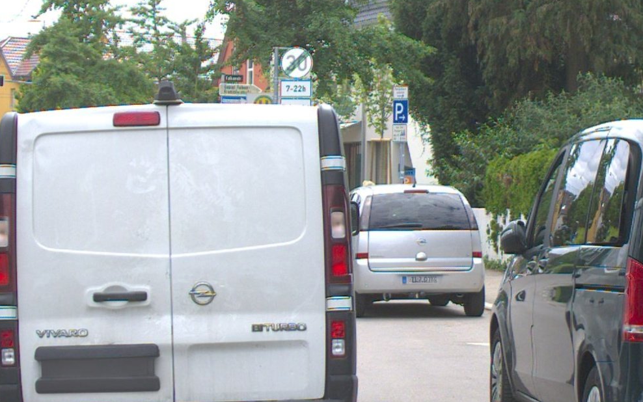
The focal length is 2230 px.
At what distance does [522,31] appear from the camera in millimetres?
44615

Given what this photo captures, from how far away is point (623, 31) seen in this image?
44076 millimetres

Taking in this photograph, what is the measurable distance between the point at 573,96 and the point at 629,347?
120 feet

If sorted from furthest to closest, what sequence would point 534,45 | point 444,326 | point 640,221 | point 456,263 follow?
point 534,45 > point 456,263 > point 444,326 > point 640,221

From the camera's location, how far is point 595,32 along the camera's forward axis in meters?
46.3

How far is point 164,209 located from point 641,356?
2.37m

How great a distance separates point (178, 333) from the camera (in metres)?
10.7

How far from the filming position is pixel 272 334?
10.7 m

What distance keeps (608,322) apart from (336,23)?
31.9 meters

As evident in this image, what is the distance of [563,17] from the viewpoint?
4429 centimetres

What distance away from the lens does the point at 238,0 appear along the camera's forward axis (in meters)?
42.0

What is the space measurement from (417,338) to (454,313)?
201 inches

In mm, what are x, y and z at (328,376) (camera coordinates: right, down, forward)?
(32, 842, 10736)

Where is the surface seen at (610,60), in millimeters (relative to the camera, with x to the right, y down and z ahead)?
(6243, -3010, 48326)

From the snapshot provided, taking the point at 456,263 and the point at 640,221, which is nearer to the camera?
the point at 640,221

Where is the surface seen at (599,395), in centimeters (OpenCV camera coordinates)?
(135, 94, 1086)

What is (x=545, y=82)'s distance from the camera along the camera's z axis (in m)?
46.2

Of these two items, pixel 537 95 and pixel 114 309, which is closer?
pixel 114 309

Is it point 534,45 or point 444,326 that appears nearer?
point 444,326

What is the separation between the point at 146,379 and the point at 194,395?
264 mm

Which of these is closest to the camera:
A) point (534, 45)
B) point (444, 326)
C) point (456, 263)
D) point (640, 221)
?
point (640, 221)

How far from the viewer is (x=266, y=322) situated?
1073cm

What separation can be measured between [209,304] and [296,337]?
45 cm
